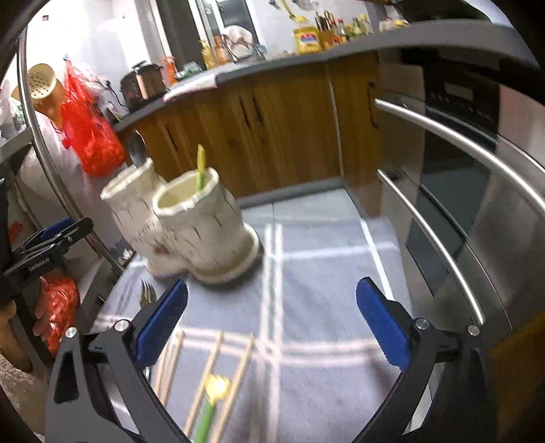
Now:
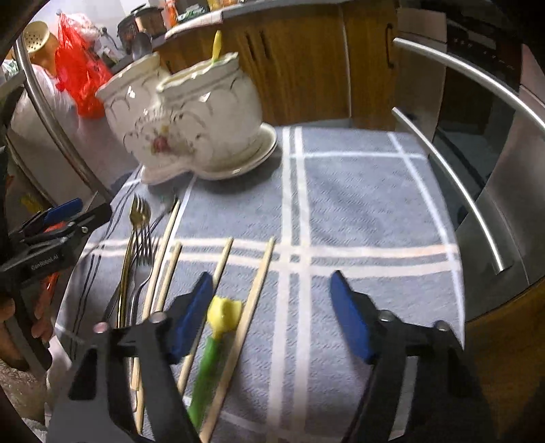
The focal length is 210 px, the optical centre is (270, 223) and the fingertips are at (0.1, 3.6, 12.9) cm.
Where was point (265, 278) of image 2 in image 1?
[247, 364]
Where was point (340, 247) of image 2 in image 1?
[304, 343]
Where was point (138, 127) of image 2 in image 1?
[141, 235]
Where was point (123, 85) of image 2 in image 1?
[125, 195]
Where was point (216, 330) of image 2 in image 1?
[211, 397]
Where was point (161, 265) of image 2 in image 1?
[169, 347]
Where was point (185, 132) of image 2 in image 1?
[180, 247]
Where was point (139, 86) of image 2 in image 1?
[139, 200]
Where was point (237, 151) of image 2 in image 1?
[223, 262]
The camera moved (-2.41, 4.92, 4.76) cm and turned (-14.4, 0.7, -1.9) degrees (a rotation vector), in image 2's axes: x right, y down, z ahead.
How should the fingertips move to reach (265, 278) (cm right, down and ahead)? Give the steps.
Same point in image 1: (247, 364)
Lens distortion: too large to triangulate
Estimated depth ≈ 14.6 cm
Right of the camera = (x - centre x) * depth / focal length = (265 - 270) * 14.6 / 210 = -0.3 cm
Down from the camera = (y - centre y) * depth / focal length = (278 - 223) * 14.6 / 210 = 3.8 cm
Offset = (right, down, depth) - fingertips = (-0.3, 3.8, 14.6) - (0.1, 3.6, 12.9) = (-0.4, 0.2, 1.7) cm
Would the fingertips close on that exact spot? no
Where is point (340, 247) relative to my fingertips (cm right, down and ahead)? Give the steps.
Same point in image 1: (304, 343)
Lens distortion: large, but it has little effect on this depth
Without the rotation = (304, 343) rotated by (14.4, -0.7, 1.9) degrees = (295, 281)
Disparity in x = 295 - 340 = -45 px
Pixels from centre = 295 - 270 = 25 px
Depth = (focal length * move right - pixels from centre * move ahead) / disparity = (210 * (-2.41) - 25 * 4.76) / (-45) = (-506.1 - 119) / (-45) = -625.1 / (-45) = 13.9 cm
Right of the camera ≈ 4.8 cm
Down from the camera ≈ 1.6 cm
Offset = (right, down, depth) - fingertips = (4.8, 1.6, 13.9) - (0.1, 3.6, 12.9) = (4.7, -2.0, 1.0) cm
Would the fingertips close on that exact spot? maybe
